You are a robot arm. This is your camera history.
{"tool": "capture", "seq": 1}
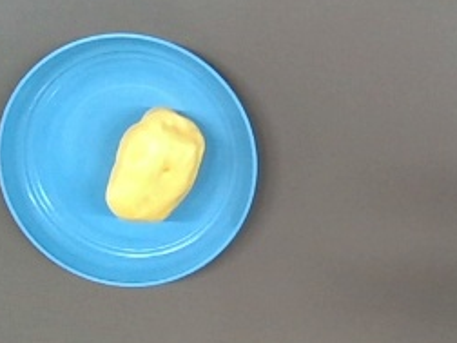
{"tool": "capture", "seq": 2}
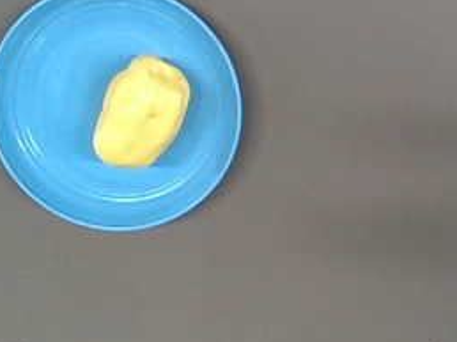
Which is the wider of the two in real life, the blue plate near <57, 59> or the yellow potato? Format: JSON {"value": "blue plate"}
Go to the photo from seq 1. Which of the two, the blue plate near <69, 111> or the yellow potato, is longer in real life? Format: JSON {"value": "blue plate"}
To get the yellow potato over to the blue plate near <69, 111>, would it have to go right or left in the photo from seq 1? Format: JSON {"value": "left"}
